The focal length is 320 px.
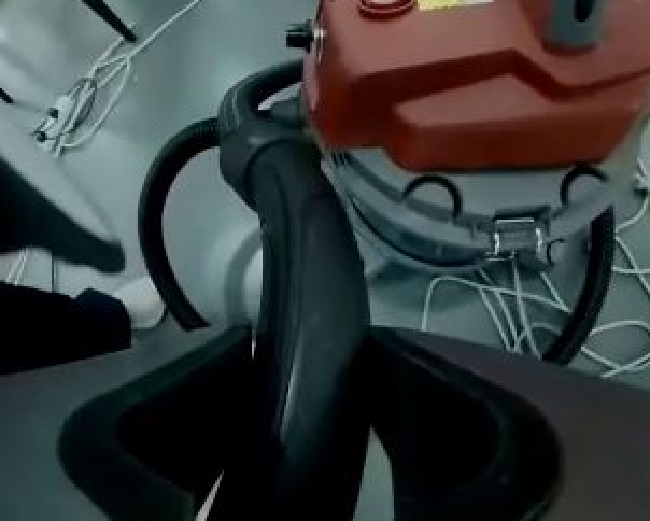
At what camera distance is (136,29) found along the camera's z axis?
0.777 metres

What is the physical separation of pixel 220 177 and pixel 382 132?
531 mm

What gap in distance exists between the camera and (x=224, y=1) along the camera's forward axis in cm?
71.9

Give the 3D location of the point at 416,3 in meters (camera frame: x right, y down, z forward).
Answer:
(0.061, -0.156, 0.157)

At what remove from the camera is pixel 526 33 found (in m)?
0.137

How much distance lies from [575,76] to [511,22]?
4.8 cm

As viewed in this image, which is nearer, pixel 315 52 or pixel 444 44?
pixel 444 44

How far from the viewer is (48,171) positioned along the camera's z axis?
10.3cm

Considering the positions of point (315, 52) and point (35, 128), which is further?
point (35, 128)

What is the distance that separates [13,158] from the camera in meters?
0.092

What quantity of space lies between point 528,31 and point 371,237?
1.152 ft

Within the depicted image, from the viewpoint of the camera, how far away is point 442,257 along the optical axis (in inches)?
18.33

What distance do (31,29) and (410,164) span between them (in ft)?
6.365

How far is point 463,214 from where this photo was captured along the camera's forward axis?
0.220 metres

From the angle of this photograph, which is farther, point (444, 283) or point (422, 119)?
point (444, 283)

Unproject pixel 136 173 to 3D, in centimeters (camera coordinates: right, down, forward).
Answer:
(-46.4, -19.4, 70.7)

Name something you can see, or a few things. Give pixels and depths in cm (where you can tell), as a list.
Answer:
- vacuum cleaner [493,50]: 14.3 cm
- black vacuum hose [311,298]

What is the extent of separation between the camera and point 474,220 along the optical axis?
0.731ft
